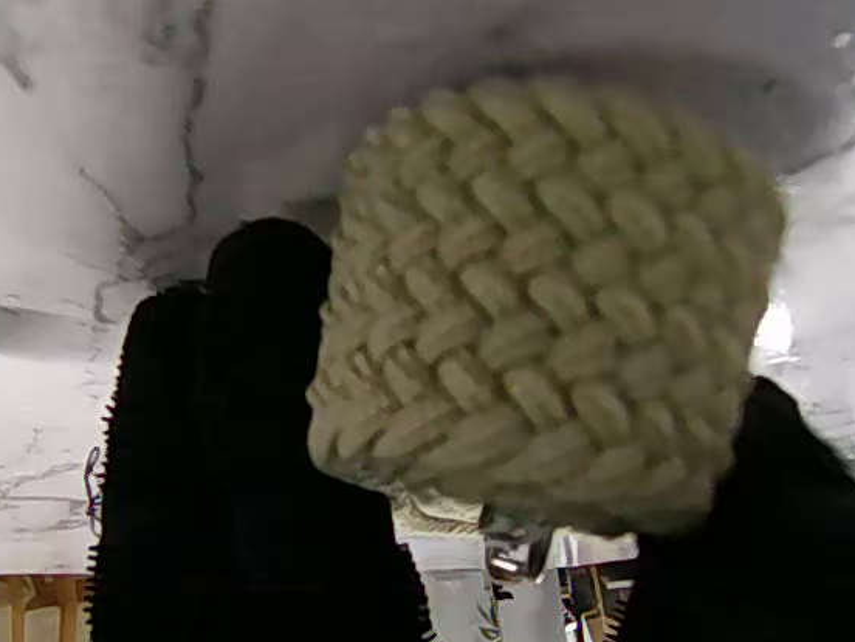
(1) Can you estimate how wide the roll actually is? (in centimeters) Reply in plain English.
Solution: The roll is approximately 4.0 cm in width.
